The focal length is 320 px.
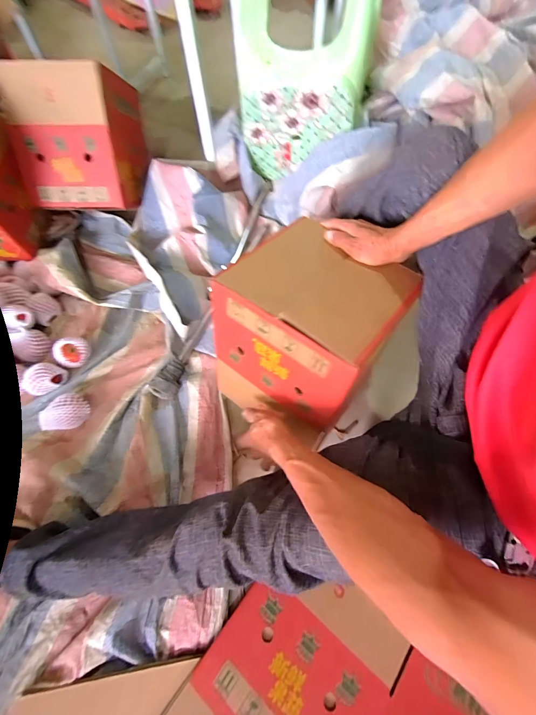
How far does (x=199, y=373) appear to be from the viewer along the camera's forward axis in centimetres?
74.9

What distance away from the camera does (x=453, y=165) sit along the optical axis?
438 millimetres

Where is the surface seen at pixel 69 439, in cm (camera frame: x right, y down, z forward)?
(-42.5, 17.6, 69.0)

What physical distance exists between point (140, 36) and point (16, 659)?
2.573m

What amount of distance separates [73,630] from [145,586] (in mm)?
247

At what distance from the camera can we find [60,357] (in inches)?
29.27

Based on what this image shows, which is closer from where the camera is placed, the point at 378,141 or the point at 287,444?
the point at 287,444

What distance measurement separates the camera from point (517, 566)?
0.282m

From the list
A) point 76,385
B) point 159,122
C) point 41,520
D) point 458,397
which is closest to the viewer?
point 458,397

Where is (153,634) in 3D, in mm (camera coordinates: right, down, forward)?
(-182, 441, 514)

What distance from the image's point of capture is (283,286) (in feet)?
1.541

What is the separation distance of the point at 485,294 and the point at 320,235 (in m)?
0.273

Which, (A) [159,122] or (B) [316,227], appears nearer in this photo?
(B) [316,227]

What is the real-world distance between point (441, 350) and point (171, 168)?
838 millimetres

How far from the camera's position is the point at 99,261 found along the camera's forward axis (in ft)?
2.960

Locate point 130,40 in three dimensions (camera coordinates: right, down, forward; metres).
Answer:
(-0.746, -1.722, 1.753)

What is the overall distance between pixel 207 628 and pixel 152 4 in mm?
2714

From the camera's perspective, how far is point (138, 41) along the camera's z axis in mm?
1758

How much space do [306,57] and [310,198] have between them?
0.314 meters

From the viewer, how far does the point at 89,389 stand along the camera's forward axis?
743 mm

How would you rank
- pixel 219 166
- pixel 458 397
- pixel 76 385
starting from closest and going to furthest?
pixel 458 397
pixel 76 385
pixel 219 166

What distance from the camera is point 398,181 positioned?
50.0cm

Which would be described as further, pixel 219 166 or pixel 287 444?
pixel 219 166
